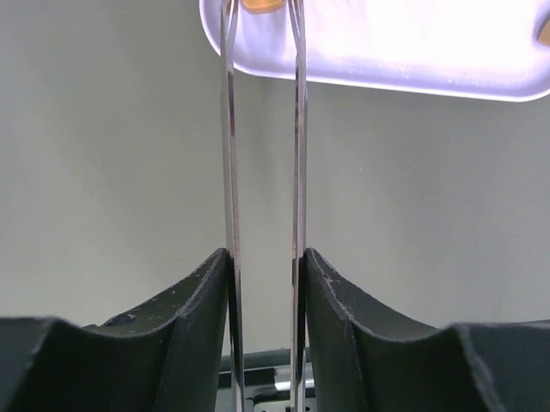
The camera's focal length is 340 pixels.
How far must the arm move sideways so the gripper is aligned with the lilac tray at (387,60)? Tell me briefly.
7.2 centimeters to the right, approximately.
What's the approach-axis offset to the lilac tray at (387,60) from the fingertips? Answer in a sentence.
It's 11.8 centimeters.
